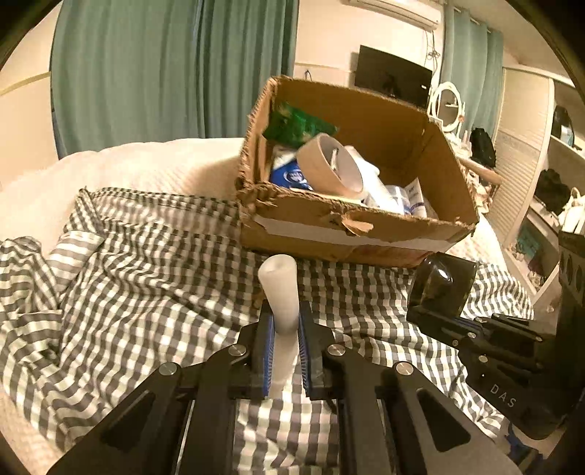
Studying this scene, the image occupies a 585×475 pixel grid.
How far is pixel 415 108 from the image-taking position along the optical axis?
268mm

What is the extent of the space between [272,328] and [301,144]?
8.11 inches

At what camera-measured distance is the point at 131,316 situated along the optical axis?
0.691 ft

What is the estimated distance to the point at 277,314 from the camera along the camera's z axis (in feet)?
0.34

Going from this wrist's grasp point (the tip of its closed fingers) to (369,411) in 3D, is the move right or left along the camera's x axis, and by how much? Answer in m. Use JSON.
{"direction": "right", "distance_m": 0.025}

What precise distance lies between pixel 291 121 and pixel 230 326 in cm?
22.5

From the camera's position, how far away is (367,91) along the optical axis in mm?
1525

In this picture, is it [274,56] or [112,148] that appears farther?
[274,56]

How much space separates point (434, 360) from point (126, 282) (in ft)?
1.32

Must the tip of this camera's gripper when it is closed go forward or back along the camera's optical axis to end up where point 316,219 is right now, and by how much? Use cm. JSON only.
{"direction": "forward", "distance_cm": 5.5}

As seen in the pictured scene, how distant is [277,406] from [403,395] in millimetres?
150

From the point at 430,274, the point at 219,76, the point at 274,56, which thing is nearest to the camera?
the point at 430,274

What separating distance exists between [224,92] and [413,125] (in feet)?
6.92

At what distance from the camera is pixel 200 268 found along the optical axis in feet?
0.88

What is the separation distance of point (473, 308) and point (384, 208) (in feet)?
0.74

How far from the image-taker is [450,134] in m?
1.50

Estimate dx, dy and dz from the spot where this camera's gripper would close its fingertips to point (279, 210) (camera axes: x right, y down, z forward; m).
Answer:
(-0.003, -0.067, 0.048)

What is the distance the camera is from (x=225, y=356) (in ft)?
0.25

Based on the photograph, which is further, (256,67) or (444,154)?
(256,67)

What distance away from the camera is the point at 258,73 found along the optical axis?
1.59m

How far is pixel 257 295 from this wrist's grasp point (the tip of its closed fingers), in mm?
133

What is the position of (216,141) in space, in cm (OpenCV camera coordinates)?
(-17.7, -28.4, 52.0)

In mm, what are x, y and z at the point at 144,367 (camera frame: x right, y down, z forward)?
(-140, 117, 171)

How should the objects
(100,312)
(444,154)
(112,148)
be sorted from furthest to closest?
(112,148) > (444,154) > (100,312)

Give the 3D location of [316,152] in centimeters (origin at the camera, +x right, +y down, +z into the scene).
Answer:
(3.1, -9.5, 20.1)

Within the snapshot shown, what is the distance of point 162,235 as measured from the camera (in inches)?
11.23
